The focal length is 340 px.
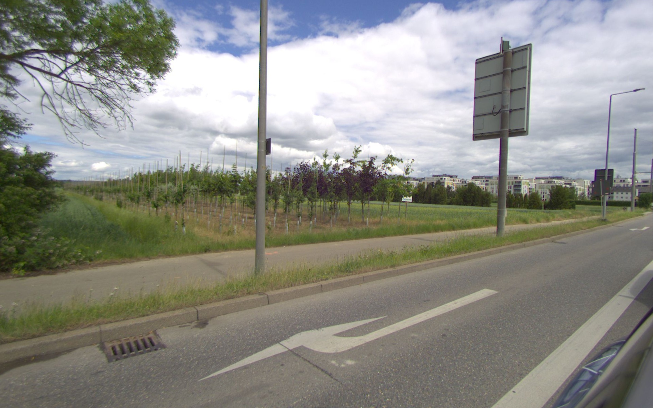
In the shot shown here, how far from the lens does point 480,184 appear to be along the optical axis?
72.2 meters

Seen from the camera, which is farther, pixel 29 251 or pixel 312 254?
pixel 312 254

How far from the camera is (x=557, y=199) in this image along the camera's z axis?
198ft

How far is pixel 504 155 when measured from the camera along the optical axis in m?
13.6

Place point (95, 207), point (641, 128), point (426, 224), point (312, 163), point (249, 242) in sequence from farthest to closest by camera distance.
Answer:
point (641, 128) > point (312, 163) > point (95, 207) > point (426, 224) > point (249, 242)

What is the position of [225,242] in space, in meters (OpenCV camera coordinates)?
(-3.61, 1.53, 12.63)

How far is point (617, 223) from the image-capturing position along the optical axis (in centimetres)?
2262

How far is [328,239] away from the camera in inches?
613

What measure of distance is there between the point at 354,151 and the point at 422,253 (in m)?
21.4

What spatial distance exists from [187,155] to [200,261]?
14070 mm

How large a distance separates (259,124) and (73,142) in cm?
607

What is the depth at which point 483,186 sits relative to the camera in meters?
71.7

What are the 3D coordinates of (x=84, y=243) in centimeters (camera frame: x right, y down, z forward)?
(-787, 139, 1120)

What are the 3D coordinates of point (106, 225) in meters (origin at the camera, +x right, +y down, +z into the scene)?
(-10.61, 1.21, 16.59)

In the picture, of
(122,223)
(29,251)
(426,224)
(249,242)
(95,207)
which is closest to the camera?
(29,251)

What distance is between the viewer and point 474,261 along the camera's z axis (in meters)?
8.33

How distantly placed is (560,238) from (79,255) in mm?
16729

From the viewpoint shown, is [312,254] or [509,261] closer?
[509,261]

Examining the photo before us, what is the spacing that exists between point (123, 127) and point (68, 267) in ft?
12.6

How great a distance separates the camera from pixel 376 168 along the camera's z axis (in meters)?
24.7

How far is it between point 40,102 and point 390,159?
2189 centimetres

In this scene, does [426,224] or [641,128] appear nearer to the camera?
[426,224]

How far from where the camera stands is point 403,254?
8057 millimetres
